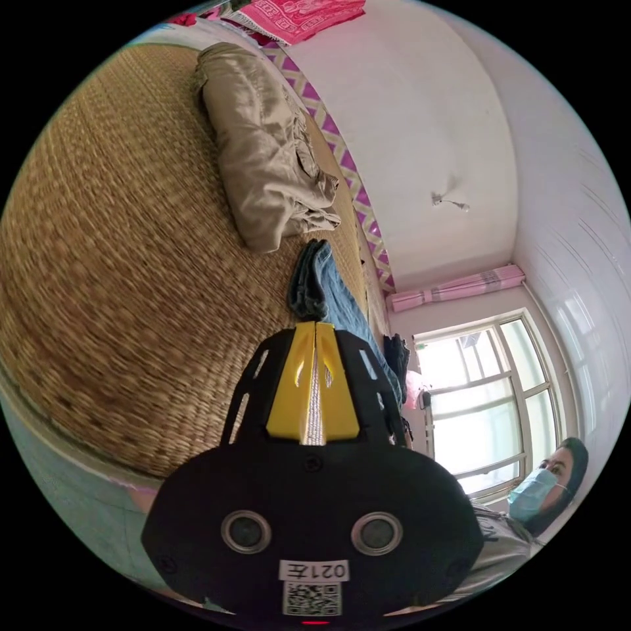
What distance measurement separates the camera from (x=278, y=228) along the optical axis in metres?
0.17

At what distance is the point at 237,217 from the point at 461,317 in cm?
308.3

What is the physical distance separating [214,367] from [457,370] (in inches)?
114.76

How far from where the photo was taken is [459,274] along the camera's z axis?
8.289 ft

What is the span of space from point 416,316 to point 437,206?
5.339ft

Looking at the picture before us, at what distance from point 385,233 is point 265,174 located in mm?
2584

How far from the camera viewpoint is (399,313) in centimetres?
281.7

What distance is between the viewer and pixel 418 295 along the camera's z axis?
2631 mm

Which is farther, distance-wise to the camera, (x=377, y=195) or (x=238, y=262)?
(x=377, y=195)

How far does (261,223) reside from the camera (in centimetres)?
16.2

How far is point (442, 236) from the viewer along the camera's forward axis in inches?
83.81

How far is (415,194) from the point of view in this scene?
69.76 inches

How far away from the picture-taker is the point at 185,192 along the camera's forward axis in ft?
0.37

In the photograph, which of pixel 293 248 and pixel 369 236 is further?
pixel 369 236

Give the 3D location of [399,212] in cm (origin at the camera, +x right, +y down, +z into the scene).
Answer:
(105.9, -139.6, 201.5)

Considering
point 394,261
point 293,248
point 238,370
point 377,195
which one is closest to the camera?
point 238,370

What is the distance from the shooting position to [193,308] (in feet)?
0.38

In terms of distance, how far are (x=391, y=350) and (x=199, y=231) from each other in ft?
4.32

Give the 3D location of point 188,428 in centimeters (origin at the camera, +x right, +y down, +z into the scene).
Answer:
(-8.0, 6.6, 8.7)

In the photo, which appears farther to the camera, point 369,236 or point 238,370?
point 369,236

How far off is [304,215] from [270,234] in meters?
0.18

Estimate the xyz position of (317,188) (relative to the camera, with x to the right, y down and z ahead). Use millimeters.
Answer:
(1, -267, 318)

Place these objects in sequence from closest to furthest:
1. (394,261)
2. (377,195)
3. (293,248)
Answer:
(293,248) → (377,195) → (394,261)
